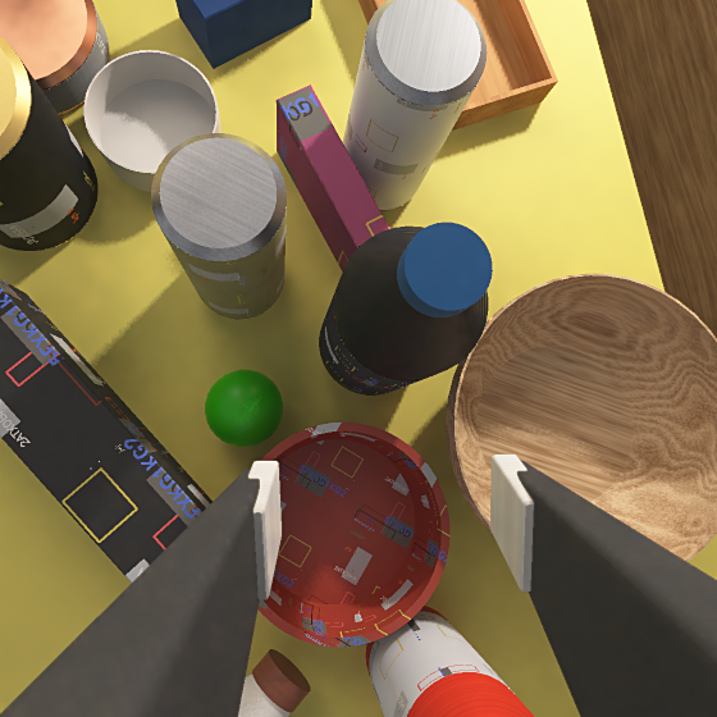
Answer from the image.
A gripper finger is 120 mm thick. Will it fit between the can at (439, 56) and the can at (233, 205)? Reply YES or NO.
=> NO.
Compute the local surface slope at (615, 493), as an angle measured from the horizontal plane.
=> Approx. 37°.
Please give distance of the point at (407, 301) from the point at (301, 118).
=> Approx. 161 mm.
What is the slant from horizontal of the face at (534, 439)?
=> Approx. 0°.
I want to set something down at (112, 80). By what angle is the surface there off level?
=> Approx. 89°.
